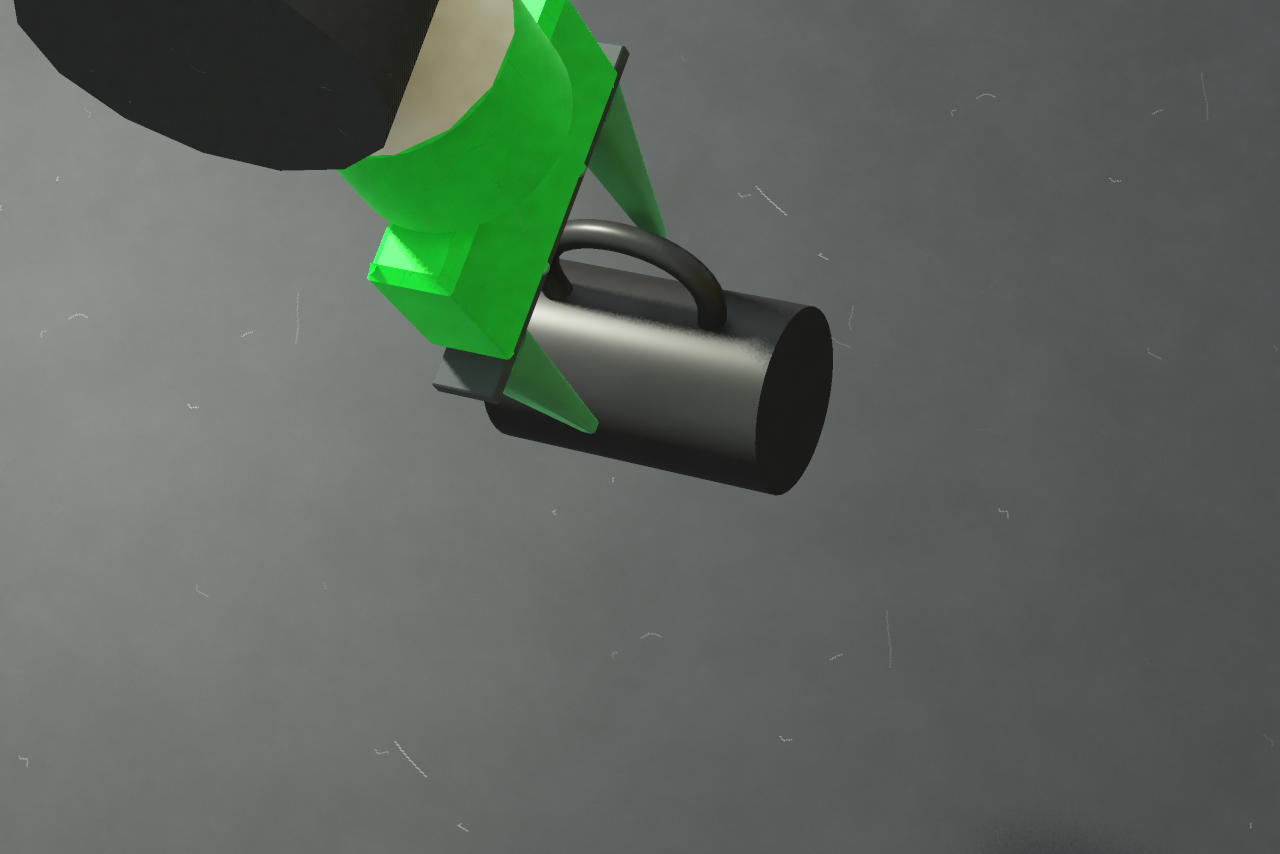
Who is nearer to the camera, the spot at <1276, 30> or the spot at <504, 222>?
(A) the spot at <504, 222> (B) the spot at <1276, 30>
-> A
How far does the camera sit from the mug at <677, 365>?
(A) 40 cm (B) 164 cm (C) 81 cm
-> C
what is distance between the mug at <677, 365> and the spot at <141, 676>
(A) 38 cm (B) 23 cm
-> A
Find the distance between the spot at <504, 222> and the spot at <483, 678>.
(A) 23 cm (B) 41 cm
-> B
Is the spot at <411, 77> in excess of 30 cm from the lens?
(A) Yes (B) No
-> A
